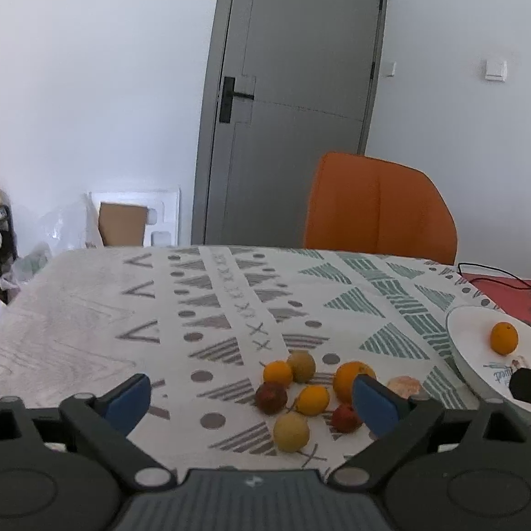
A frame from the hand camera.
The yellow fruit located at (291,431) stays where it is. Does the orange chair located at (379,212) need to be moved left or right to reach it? left
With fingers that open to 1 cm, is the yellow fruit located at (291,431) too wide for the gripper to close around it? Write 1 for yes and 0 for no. 1
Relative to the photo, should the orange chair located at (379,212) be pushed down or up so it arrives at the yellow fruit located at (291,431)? down
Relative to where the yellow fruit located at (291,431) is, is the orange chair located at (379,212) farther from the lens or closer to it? farther
